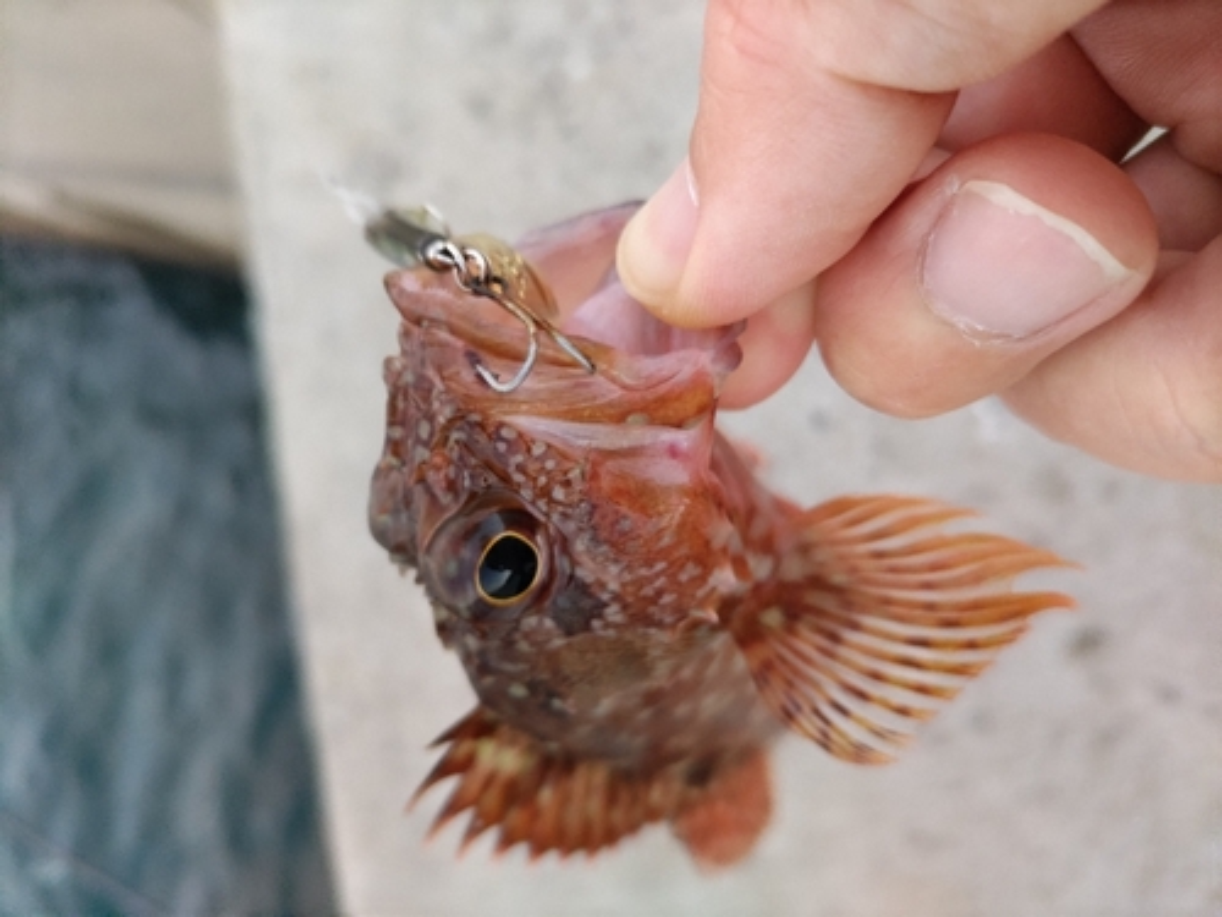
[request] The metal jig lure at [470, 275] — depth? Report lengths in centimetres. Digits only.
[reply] 9.7
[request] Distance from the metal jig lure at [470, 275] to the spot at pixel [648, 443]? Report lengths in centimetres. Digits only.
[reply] 1.8
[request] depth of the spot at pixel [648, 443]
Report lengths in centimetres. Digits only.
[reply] 10.0
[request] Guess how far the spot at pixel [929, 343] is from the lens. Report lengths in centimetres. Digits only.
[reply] 10.6
